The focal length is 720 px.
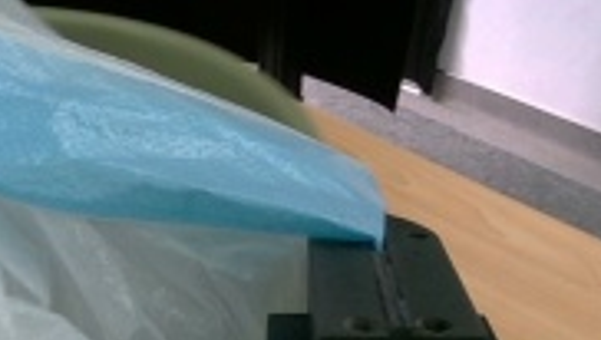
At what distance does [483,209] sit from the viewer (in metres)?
0.514

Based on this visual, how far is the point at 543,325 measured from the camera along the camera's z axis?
41.3 centimetres

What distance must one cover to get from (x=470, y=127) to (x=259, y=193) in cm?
189.4

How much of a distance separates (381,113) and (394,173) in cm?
143.8

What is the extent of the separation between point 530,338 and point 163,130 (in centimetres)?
33.8

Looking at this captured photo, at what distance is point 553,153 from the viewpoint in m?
1.830

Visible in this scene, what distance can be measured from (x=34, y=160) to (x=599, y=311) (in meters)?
0.389

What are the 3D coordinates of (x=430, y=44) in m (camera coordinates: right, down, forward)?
(0.338, -0.321, 1.894)

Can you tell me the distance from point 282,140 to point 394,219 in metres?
0.024

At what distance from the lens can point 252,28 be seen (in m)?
1.718

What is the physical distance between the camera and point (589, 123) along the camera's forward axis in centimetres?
179.2

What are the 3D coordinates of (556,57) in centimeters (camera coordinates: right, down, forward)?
(62.7, -27.1, 178.3)

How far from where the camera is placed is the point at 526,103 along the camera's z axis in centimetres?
187.4

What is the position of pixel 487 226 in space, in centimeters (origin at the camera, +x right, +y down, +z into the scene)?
(12.9, 4.0, 49.6)

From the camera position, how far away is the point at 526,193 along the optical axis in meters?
1.697

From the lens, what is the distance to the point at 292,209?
0.115m

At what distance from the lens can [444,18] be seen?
1879mm

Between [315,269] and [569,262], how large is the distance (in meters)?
0.411
